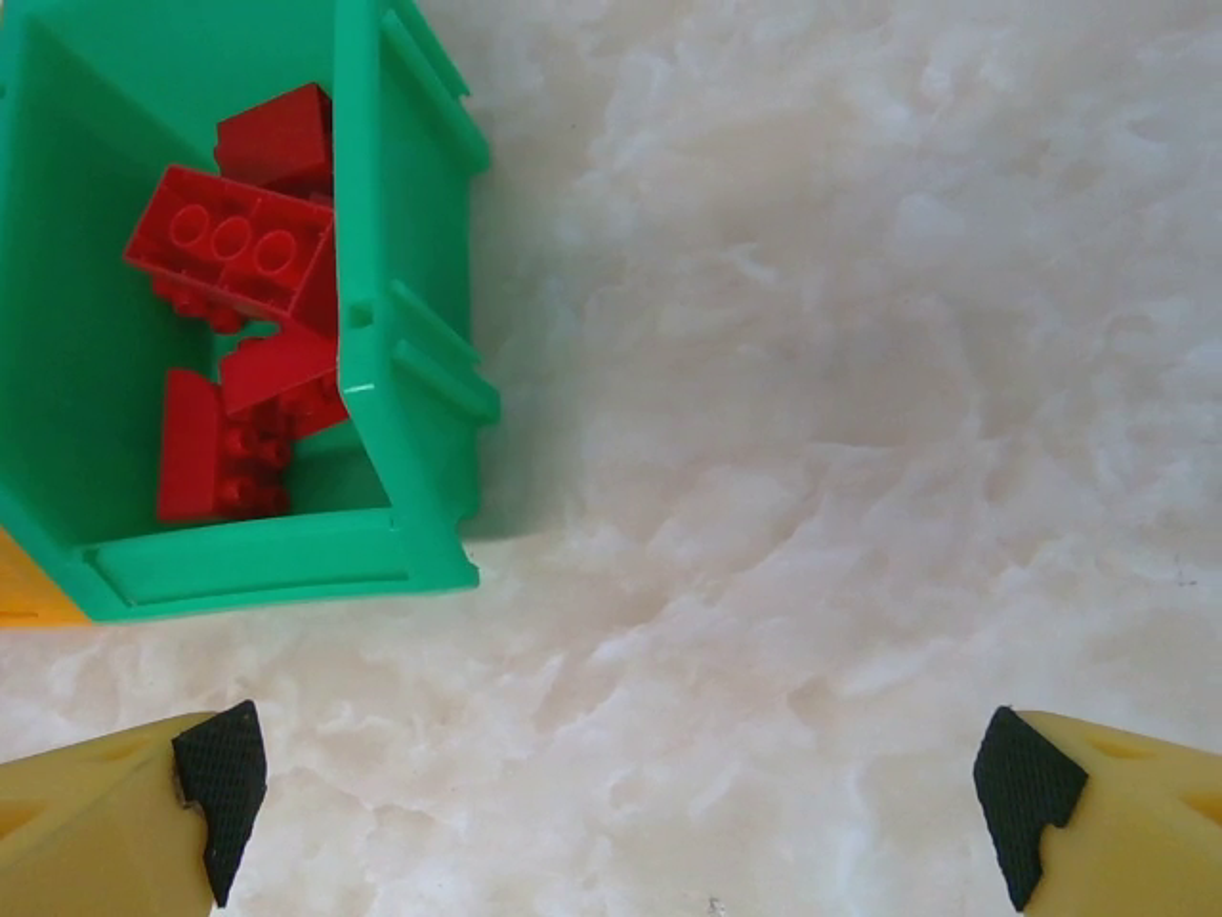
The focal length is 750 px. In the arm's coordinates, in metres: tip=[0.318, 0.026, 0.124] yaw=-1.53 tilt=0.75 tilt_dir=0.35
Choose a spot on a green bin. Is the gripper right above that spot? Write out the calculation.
Green bin: pixel (117, 86)
Spot straight below the gripper: (731, 703)
Offset right in the image ≈ -0.179 m
Offset up in the image ≈ 0.189 m
Image right, in the arm's axes = (cos(yaw), sin(yaw)) = (cos(-1.53), sin(-1.53)) = (0.041, -0.999)
Image up, in the arm's axes = (-sin(yaw), cos(yaw)) = (0.999, 0.041)
Move = offset right × image right + offset up × image up = -0.179 × (0.041, -0.999) + 0.189 × (0.999, 0.041) = (0.181, 0.187) m
Target = tip + move = (0.318, 0.026) + (0.181, 0.187) = (0.499, 0.213) m
Length of the move = √(0.181² + 0.187²) = 0.260 m
Lined up (within 0.02 m)? 0.260 ≥ 0.02, so no
